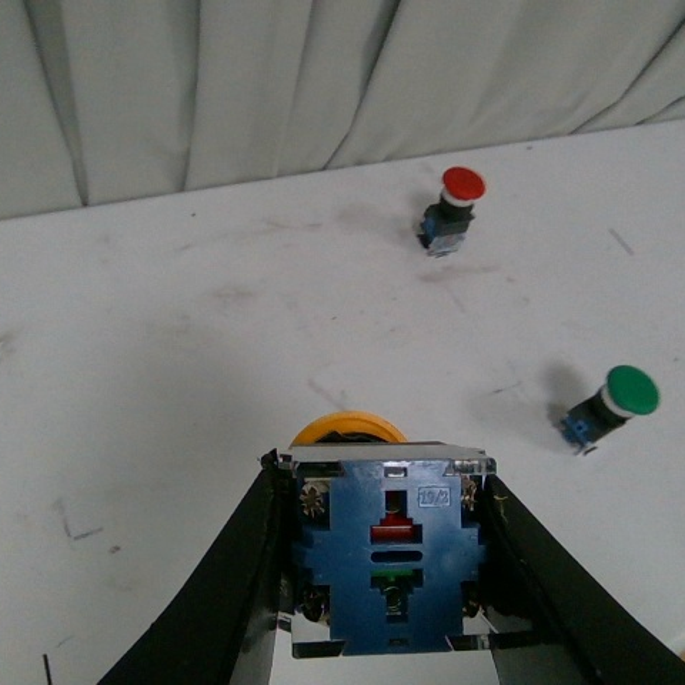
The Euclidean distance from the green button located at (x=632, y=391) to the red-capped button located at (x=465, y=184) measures 21.3 centimeters.
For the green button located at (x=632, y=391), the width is 3.7 centimeters.
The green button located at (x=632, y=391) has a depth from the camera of 38.0 centimeters.
